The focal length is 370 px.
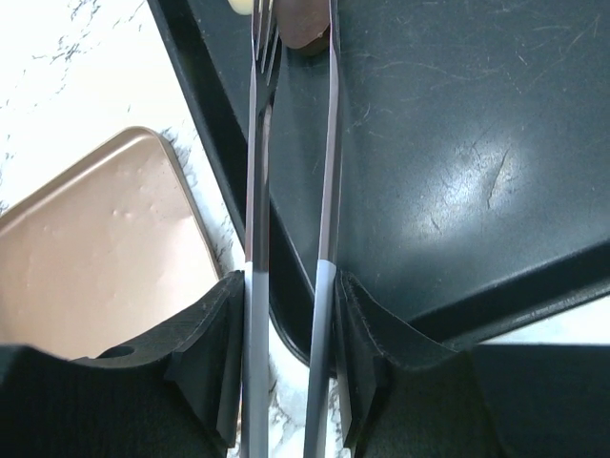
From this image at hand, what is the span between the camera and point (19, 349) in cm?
3.5

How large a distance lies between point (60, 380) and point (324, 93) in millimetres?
184

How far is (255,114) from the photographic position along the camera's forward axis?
15.1cm

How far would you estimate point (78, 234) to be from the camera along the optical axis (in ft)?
0.792

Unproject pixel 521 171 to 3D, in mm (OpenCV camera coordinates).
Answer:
(95, -28, 164)

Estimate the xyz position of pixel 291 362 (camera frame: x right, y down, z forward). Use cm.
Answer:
(-0.9, 6.7, 19.4)

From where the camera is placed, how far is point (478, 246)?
0.547 feet

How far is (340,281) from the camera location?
128mm

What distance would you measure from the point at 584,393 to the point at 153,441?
2.40 inches

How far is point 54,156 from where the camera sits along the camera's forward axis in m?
0.257

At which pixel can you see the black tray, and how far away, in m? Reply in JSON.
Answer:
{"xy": [457, 172], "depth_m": 0.173}

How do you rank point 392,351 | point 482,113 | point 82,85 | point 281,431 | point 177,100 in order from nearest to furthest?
point 392,351 → point 482,113 → point 281,431 → point 177,100 → point 82,85

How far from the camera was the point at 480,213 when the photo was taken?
16.8 centimetres

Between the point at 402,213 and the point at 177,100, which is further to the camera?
the point at 177,100

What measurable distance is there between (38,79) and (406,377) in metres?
0.330

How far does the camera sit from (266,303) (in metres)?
0.130

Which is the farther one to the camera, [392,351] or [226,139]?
[226,139]

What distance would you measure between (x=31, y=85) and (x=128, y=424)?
0.309 m
